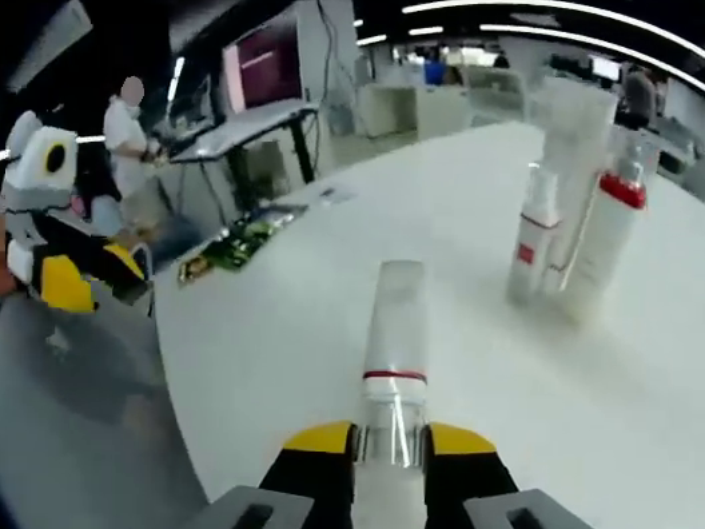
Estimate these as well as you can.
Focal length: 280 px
Prompt: Estimate the true distance between the surface at <513, 389> and the surface at <621, 368>.
Response: My estimate is 0.110 m.

Prompt: What's the depth to the surface at <369, 87>?
Response: Around 2.883 m.

Prompt: what depth is the surface at <558, 430> at
Response: The camera is 0.128 m from the surface at <558, 430>.

Prompt: Range to the surface at <621, 368>?
Response: It's roughly 0.141 m from the lens.

Prompt: Which of the surface at <513, 389> or the surface at <345, 134> is the shorter distance from the camera?
Response: The surface at <513, 389>.

